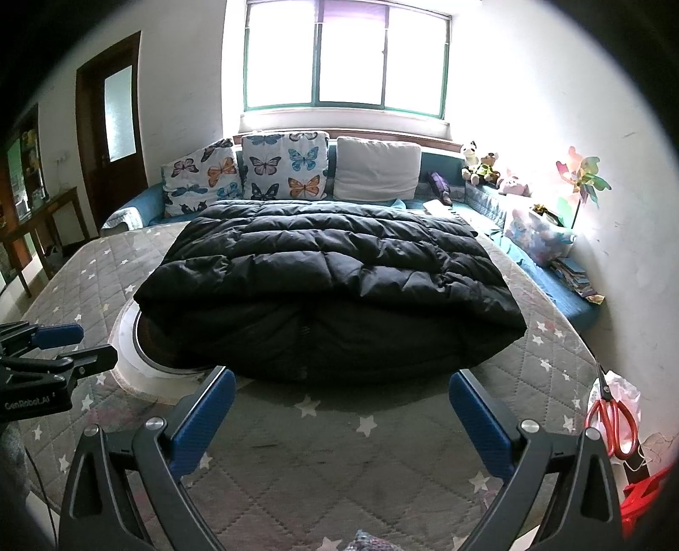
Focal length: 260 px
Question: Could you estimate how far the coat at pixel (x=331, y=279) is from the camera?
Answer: That's 0.23 m.

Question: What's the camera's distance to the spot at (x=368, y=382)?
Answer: The spot at (x=368, y=382) sits about 0.23 m away.

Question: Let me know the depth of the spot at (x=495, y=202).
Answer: The spot at (x=495, y=202) sits about 1.26 m away.

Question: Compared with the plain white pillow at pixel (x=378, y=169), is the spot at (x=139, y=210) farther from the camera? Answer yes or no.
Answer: No

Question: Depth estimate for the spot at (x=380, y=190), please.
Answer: The spot at (x=380, y=190) sits about 1.49 m away.

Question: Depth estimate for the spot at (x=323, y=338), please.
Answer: The spot at (x=323, y=338) sits about 0.22 m away.

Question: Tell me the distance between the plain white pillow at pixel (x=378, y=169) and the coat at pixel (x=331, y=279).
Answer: About 1.44 m, straight-line.

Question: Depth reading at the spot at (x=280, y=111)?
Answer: It's about 1.67 m away.

